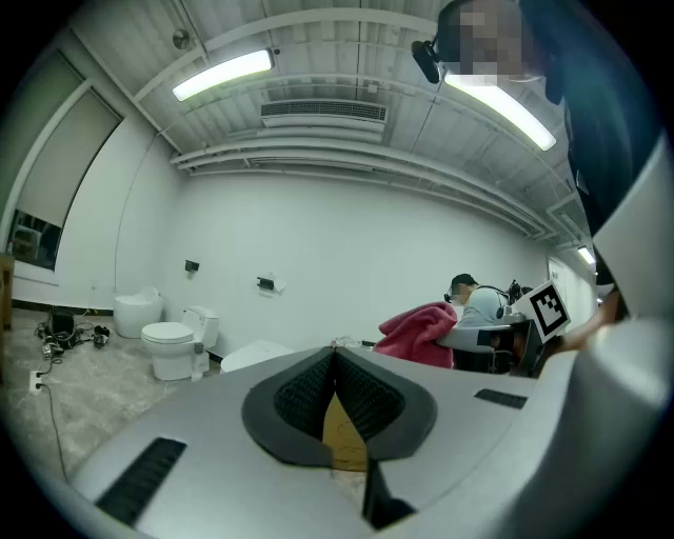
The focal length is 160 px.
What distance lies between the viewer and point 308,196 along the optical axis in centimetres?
175.4

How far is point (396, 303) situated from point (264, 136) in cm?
228.4

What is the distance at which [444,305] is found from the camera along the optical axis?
171mm

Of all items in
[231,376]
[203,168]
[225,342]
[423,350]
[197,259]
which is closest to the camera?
[231,376]

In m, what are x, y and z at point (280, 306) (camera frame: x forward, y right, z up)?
(1.528, -0.540, -0.372)

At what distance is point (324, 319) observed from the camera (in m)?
1.498

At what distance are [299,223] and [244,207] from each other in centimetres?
78.7

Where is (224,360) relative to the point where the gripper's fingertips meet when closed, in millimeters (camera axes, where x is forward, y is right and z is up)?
(779, -770, -579)

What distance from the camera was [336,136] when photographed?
132.4 centimetres

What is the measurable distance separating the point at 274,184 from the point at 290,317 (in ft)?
5.309

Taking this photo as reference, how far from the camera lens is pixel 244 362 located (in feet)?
3.090

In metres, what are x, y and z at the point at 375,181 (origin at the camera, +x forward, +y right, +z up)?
(1.698, 0.480, 1.041)

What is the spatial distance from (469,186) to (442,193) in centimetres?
32.9

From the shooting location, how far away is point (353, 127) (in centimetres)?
126.0

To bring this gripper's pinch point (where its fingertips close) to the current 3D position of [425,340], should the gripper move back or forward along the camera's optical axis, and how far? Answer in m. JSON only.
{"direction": "forward", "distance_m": 0.061}

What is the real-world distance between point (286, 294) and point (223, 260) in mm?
895

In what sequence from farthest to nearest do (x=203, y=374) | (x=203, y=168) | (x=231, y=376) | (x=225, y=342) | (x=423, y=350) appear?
(x=203, y=168) → (x=225, y=342) → (x=203, y=374) → (x=423, y=350) → (x=231, y=376)

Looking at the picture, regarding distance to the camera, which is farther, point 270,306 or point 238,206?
point 238,206

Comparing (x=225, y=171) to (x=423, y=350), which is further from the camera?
(x=225, y=171)

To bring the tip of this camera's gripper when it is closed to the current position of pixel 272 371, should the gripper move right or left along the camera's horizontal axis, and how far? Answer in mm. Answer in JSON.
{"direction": "left", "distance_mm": 44}

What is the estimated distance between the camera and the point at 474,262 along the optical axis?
156.7 centimetres

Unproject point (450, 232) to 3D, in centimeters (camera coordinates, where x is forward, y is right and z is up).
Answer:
(164.6, 139.4, 45.7)

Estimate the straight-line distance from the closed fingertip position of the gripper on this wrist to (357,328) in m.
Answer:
1.471

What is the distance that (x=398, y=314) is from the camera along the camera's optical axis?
1487 mm

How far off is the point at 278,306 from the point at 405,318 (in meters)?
1.522

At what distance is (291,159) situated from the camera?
172.6 cm

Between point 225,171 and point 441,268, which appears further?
point 225,171
